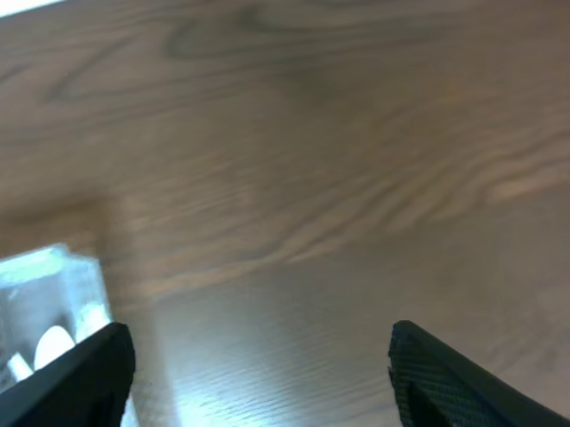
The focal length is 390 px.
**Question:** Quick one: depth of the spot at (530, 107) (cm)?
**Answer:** About 44.2 cm.

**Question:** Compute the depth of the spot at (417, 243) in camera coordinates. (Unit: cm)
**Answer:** About 41.3 cm.

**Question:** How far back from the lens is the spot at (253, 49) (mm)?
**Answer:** About 423 mm.

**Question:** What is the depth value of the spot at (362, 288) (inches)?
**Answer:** About 15.8 in.

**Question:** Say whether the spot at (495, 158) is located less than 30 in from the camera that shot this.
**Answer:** Yes.

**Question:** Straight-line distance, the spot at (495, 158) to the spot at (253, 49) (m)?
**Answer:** About 0.288 m.

